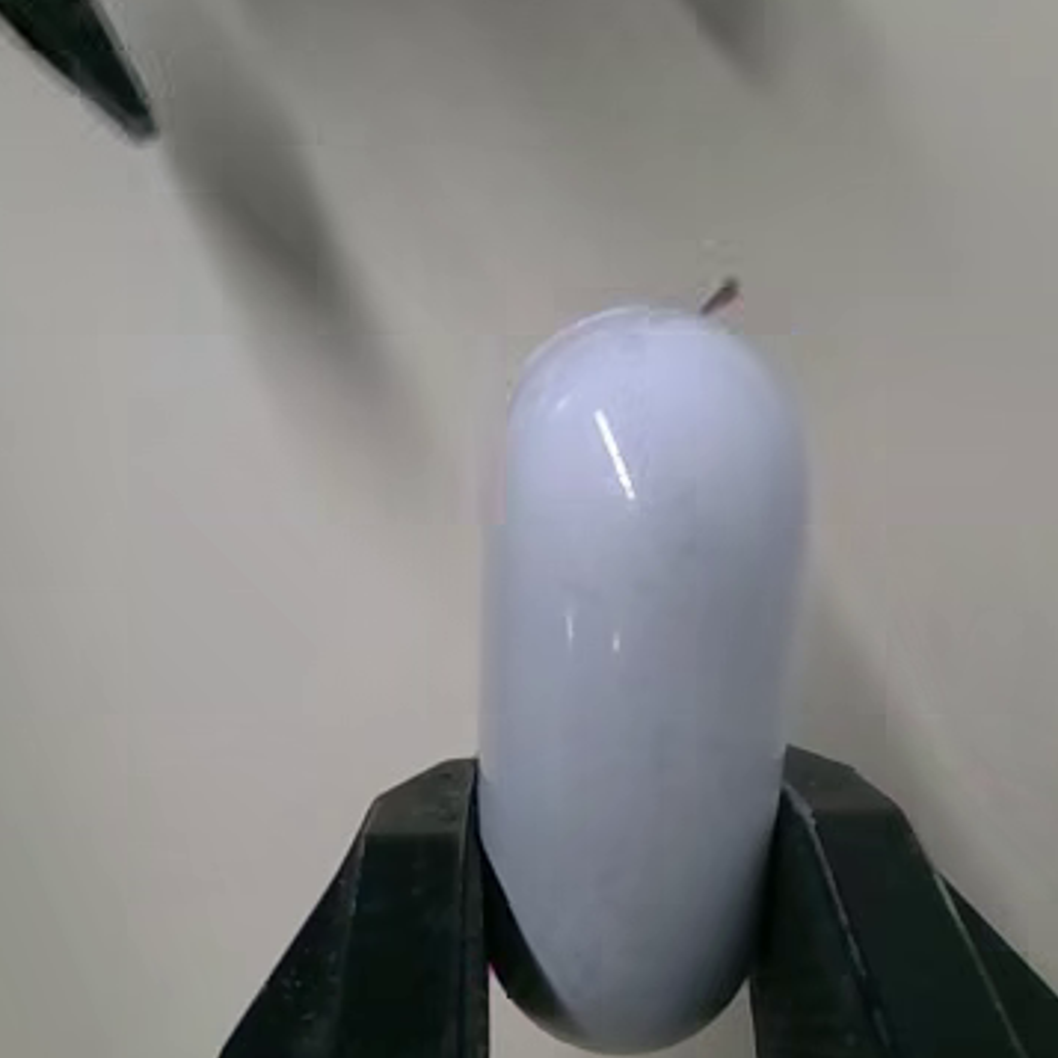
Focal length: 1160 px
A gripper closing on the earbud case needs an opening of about 1.9 centimeters.
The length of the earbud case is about 4.9 centimeters.
